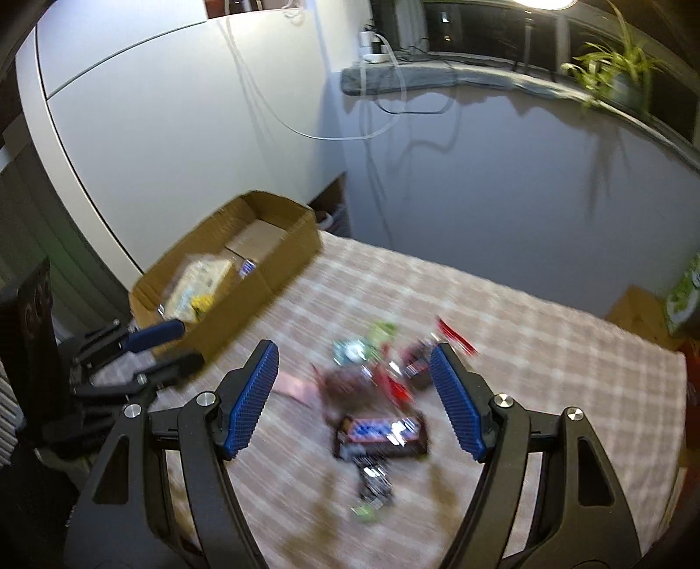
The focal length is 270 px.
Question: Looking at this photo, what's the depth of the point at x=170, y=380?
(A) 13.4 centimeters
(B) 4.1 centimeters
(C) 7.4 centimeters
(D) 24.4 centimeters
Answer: A

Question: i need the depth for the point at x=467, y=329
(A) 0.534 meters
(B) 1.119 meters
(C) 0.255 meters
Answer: C

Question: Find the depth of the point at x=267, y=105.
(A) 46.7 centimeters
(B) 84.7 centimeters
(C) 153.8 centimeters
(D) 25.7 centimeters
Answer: A

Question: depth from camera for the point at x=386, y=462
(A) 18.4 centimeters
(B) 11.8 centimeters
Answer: A

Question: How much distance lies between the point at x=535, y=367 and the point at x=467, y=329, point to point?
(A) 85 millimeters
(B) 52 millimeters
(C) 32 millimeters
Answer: A

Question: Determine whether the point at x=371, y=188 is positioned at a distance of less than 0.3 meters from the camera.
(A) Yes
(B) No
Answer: B

